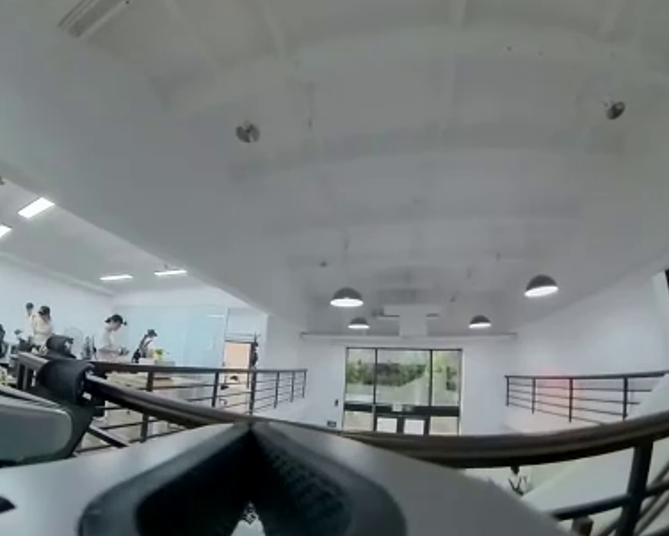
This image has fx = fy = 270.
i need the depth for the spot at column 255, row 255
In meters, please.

Approx. 4.423 m

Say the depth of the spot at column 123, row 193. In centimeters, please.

Approx. 185.7 cm

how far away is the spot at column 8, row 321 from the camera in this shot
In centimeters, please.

Approx. 312.9 cm

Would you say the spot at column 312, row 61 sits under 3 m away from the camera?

Yes

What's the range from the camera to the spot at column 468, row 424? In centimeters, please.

Approx. 625.6 cm

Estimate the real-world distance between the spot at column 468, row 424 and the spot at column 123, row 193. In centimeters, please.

Approx. 833.2 cm

